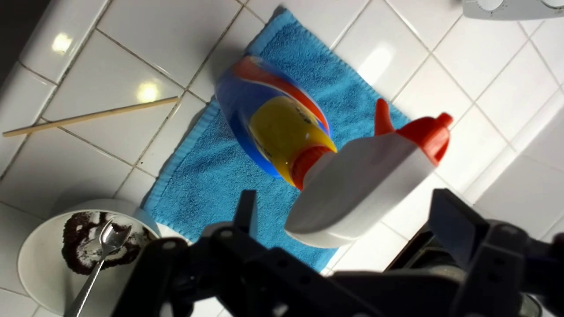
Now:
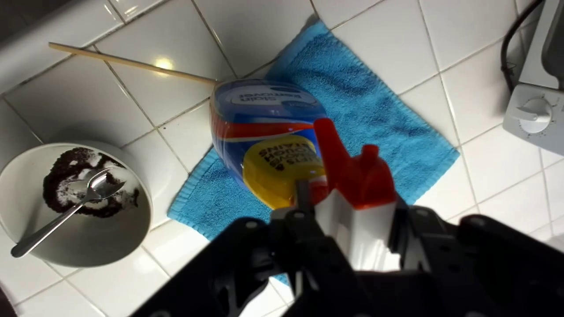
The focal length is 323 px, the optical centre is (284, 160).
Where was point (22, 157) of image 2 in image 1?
[30, 241]
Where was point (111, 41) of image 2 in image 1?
[54, 106]
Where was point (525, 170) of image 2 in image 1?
[511, 47]
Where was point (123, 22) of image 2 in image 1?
[55, 84]
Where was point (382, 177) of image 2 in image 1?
moved
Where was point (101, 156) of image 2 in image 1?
[99, 212]
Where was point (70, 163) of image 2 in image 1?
[76, 228]
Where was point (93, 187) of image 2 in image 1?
[105, 241]
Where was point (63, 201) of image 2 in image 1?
[88, 263]
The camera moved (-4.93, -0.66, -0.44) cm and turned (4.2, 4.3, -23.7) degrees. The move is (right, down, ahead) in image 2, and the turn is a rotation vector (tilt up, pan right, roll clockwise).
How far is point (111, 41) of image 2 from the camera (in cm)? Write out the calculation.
Match in image 1: (54, 106)
Lens distortion: small
Corrected for the turn = (54, 106) rotated by (-4.2, -4.3, 23.7) degrees = (60, 32)
Disparity in x = 60 − 111 = -51 px
Pixels from centre = 60 − 284 = -224 px
Depth = (focal length × move right − pixels from centre × move ahead) ÷ disparity = (323 × (-4.93) − (-224) × (-0.44)) ÷ (-51) = (-1592.39 − 98.56) ÷ (-51) = -1690.95 ÷ (-51) = 33.2 cm
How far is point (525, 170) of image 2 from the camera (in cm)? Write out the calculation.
Match in image 1: (511, 47)
Lens distortion: small
Corrected for the turn = (511, 47) rotated by (-4.2, -4.3, 23.7) degrees = (494, 166)
Disparity in x = 494 − 525 = -31 px
Pixels from centre = 494 − 284 = 210 px
Depth = (focal length × move right − pixels from centre × move ahead) ÷ disparity = (323 × (-4.93) − 210 × (-0.44)) ÷ (-31) = (-1592.39 − (-92.4)) ÷ (-31) = -1499.99 ÷ (-31) = 48.4 cm
